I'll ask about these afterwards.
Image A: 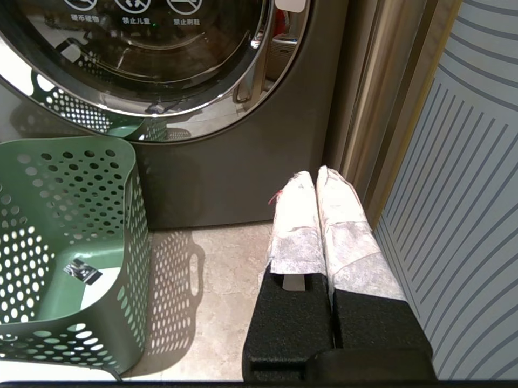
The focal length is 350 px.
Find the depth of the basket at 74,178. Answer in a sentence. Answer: The range from the camera to the basket at 74,178 is 74.3 centimeters.
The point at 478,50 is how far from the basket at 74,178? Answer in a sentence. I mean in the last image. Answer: Going straight from the basket at 74,178 to the point at 478,50 covers 73.8 centimeters.
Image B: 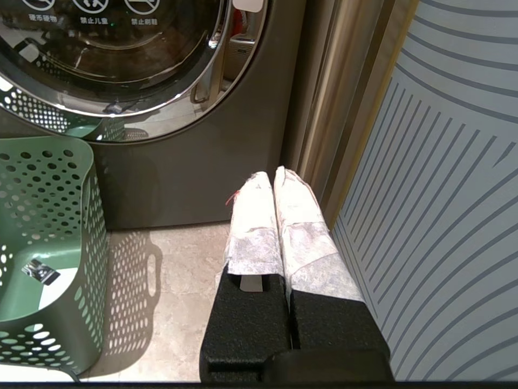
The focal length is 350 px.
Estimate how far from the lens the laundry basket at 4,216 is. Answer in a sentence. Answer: The laundry basket at 4,216 has a depth from the camera of 72.1 centimeters.
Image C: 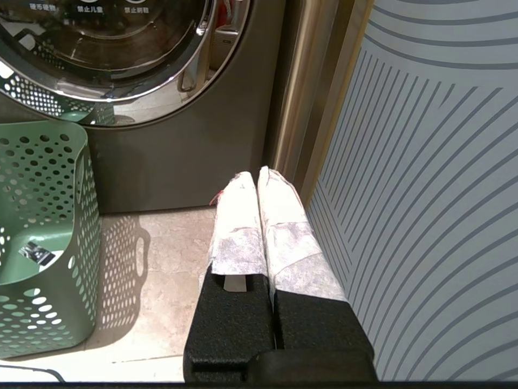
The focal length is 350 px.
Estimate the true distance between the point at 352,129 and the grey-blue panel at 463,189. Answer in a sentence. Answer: A straight line from the point at 352,129 to the grey-blue panel at 463,189 would be 14.9 centimeters long.
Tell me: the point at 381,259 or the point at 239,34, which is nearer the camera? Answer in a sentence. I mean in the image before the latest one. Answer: Of the point at 239,34 and the point at 381,259, the one nearer the lens is the point at 381,259.
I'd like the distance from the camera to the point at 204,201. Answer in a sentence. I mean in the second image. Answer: Judging by eye, the point at 204,201 is 84.1 centimeters from the camera.
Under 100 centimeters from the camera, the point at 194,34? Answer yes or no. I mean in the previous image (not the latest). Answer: Yes
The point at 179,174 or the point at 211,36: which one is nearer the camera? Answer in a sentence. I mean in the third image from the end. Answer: From the camera's viewpoint, the closer of the point at 179,174 and the point at 211,36 is the point at 211,36.
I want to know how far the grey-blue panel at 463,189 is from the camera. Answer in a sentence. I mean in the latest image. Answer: The grey-blue panel at 463,189 has a depth from the camera of 22.6 centimeters.
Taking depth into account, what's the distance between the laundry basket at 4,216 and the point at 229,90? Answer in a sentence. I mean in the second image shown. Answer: The laundry basket at 4,216 and the point at 229,90 sit about 55.2 centimeters from each other.
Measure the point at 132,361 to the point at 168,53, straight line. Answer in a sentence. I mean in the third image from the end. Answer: A string stretched from the point at 132,361 to the point at 168,53 would measure 54.9 centimeters.
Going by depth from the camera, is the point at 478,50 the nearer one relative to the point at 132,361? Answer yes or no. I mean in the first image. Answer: Yes
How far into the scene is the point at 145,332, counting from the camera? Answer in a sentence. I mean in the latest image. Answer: Looking through the camera, the point at 145,332 is about 70.5 centimeters away.
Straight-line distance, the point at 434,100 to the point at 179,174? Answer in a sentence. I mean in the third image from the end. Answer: The point at 179,174 lies at a distance from the point at 434,100 of about 59.1 centimeters.
